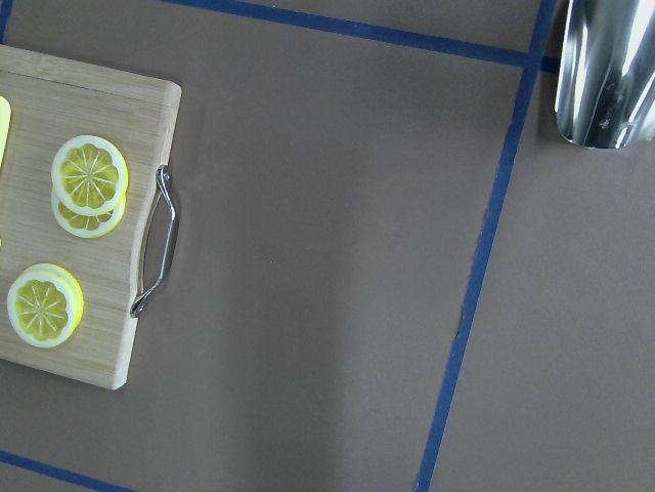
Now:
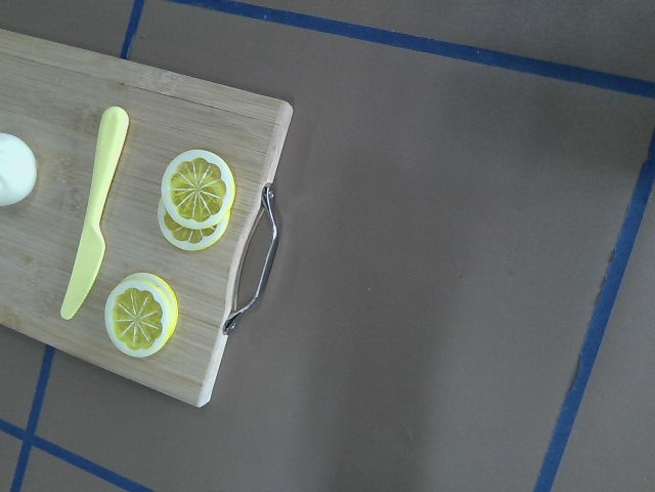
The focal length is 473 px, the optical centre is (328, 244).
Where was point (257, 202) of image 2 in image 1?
[152, 185]
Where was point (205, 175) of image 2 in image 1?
[95, 161]
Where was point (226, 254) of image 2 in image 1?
[126, 239]
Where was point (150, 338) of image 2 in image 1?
[57, 328]
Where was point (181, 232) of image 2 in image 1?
[77, 220]
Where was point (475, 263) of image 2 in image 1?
[366, 230]
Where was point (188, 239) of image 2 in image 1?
[85, 226]
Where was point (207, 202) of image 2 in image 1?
[100, 188]
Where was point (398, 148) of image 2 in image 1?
[287, 123]
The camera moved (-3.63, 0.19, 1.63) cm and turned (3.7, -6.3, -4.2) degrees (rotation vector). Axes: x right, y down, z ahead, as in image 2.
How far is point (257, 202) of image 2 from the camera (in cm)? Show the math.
Match in image 1: (152, 185)
Lens distortion: small
Corrected for the turn = (152, 185) rotated by (-3.7, 6.3, 4.2) degrees = (213, 207)
Shift in x = 213 - 257 = -44 px
Pixels from centre = 213 - 328 = -115 px
Depth = (focal length × move right - pixels from centre × move ahead) / shift = (473 × (-3.63) - (-115) × 1.63) / (-44) = (-1716.99 - (-187.45)) / (-44) = -1529.54 / (-44) = 34.8 cm
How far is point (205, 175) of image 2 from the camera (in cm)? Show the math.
Match in image 1: (95, 161)
Lens distortion: small
Corrected for the turn = (95, 161) rotated by (-3.7, 6.3, 4.2) degrees = (164, 181)
Shift in x = 164 - 205 = -41 px
Pixels from centre = 164 - 328 = -164 px
Depth = (focal length × move right - pixels from centre × move ahead) / shift = (473 × (-3.63) - (-164) × 1.63) / (-41) = (-1716.99 - (-267.32)) / (-41) = -1449.67 / (-41) = 35.4 cm
